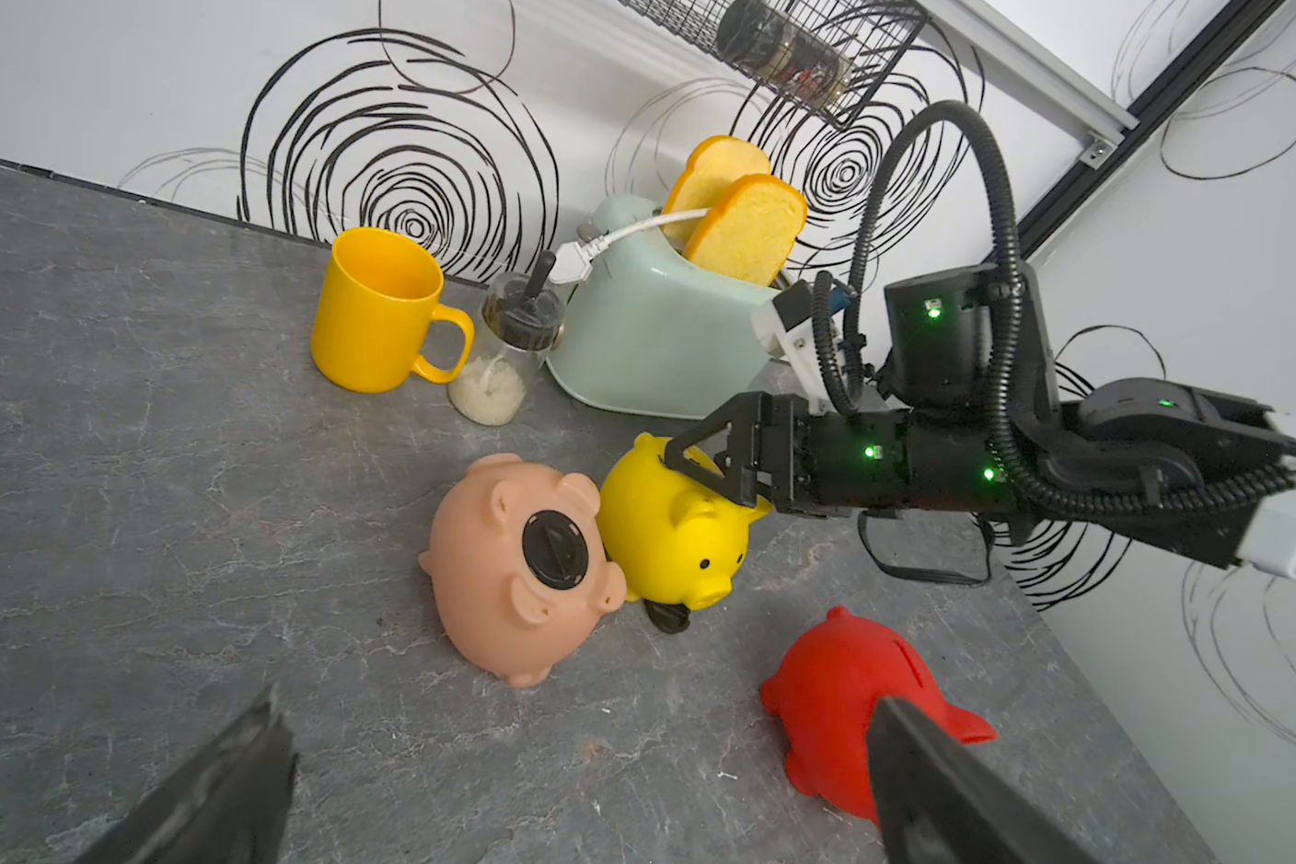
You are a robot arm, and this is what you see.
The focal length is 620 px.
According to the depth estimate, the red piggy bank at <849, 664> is 403 mm from the camera.
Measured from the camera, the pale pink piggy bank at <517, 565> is 332 mm away.
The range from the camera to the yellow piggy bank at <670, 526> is 426 mm.
